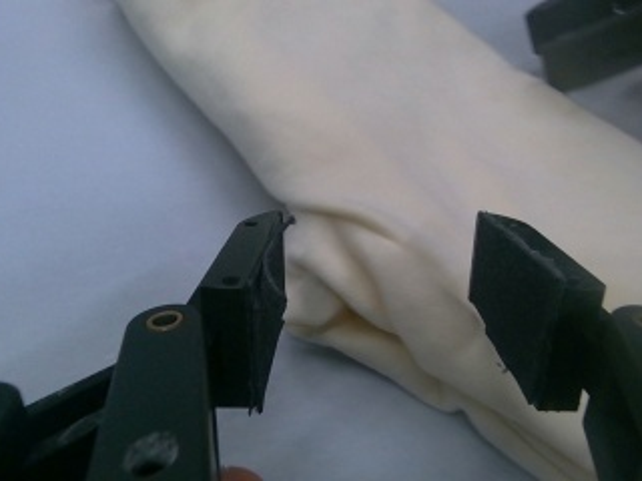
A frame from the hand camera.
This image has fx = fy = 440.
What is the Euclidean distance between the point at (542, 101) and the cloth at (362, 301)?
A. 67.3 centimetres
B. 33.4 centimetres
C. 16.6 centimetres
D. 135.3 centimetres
C

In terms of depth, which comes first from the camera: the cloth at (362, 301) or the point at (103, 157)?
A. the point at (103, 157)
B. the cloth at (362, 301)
B

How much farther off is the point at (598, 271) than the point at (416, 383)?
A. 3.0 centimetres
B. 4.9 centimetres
B

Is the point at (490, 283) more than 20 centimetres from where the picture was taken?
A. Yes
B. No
B

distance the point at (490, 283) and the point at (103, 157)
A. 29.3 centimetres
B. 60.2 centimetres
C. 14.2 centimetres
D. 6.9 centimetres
C

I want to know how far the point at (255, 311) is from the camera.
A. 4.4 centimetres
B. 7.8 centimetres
B

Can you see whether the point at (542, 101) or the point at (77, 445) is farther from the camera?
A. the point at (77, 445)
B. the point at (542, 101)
B

